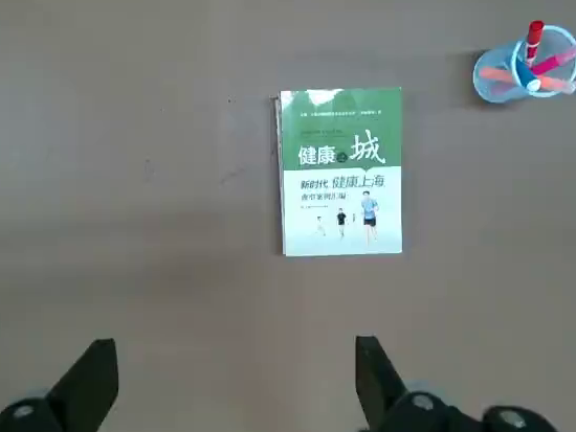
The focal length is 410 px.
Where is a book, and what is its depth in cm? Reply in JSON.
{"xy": [338, 135], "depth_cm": 58.1}
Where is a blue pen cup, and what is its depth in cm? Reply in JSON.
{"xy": [557, 41], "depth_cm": 54.1}
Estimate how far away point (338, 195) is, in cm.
59.2
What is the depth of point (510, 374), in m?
0.670
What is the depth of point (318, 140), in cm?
58.1
